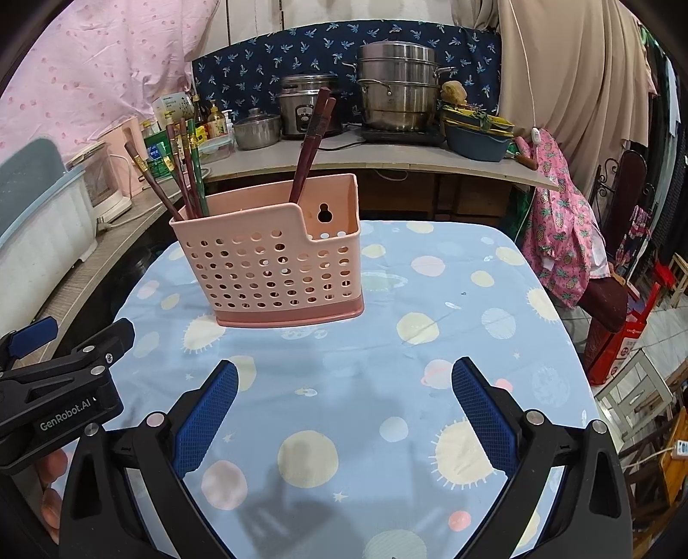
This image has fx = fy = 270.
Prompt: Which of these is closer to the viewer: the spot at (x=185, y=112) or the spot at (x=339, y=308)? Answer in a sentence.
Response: Weighing the spot at (x=185, y=112) against the spot at (x=339, y=308) for camera distance, the nearer is the spot at (x=339, y=308).

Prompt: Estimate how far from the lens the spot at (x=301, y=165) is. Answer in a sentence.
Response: The camera sees the spot at (x=301, y=165) at a depth of 22.9 cm.

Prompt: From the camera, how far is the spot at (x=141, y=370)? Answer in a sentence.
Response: Relative to the camera, the spot at (x=141, y=370) sits at a depth of 25.3 cm.

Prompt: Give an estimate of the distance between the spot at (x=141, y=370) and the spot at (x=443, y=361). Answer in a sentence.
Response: The actual distance between the spot at (x=141, y=370) and the spot at (x=443, y=361) is close to 35.8 cm.

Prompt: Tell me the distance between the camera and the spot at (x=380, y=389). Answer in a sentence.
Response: The estimated depth of the spot at (x=380, y=389) from the camera is 23.6 cm.

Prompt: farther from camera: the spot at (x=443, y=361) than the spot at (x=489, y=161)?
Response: no

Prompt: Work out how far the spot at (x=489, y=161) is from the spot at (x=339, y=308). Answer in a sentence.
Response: The direct distance between the spot at (x=489, y=161) and the spot at (x=339, y=308) works out to 74.0 cm.

